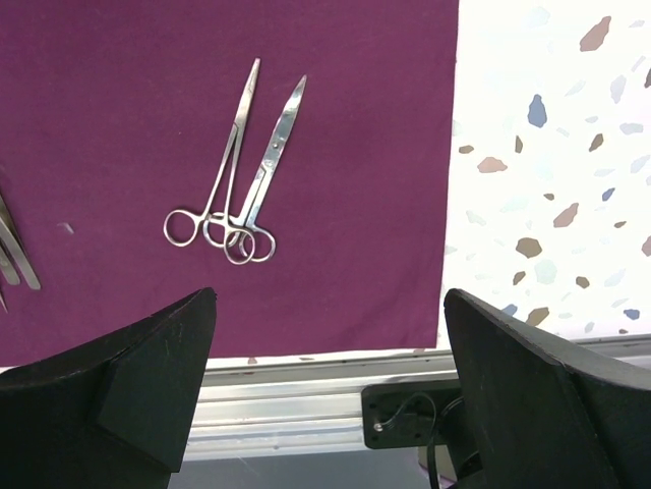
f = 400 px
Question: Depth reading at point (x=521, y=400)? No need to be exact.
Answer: Depth: 9 cm.

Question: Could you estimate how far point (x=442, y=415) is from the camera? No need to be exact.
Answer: Approximately 35 cm.

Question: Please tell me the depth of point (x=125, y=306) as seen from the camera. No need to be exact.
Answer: Point (x=125, y=306) sits about 32 cm away.

